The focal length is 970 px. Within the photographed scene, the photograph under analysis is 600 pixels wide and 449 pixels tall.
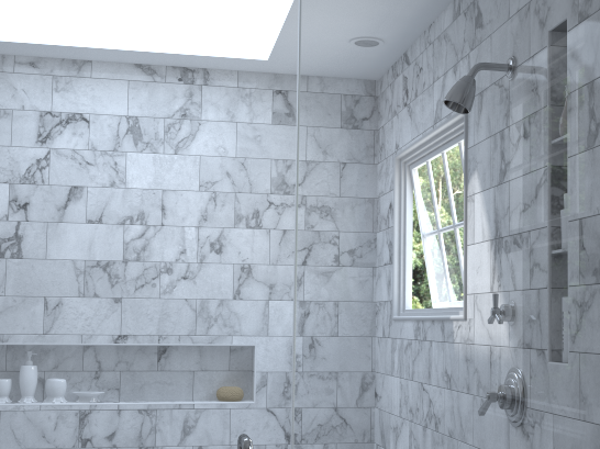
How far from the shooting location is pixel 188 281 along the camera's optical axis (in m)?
6.44

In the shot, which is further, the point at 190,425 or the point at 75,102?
the point at 75,102

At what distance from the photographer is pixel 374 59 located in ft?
24.0

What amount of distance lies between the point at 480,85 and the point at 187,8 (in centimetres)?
230

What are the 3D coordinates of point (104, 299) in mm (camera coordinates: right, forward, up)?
(-1223, 6270, -473)

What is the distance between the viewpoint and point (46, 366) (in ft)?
20.0

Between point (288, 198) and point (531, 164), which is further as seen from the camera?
point (288, 198)

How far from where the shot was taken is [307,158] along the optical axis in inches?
280

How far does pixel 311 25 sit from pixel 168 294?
2.16 metres

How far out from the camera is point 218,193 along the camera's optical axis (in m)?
6.81

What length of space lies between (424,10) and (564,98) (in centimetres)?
141

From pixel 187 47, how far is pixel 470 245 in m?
2.63

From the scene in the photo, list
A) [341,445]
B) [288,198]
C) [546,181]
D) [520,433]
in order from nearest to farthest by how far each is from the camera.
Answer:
1. [520,433]
2. [546,181]
3. [341,445]
4. [288,198]

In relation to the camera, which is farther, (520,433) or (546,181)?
(546,181)

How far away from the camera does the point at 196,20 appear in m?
7.26

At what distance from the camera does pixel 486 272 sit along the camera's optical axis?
5681 mm

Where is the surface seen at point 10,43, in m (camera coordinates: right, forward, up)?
(-1.98, 6.93, 1.24)

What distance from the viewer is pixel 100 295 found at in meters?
6.28

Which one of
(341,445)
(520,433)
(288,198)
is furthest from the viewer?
(288,198)

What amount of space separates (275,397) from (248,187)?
5.08 ft

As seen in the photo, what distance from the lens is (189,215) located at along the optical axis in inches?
263

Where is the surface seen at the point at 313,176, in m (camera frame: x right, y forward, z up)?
(0.10, 7.05, 0.35)

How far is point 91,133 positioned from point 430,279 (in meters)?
2.53
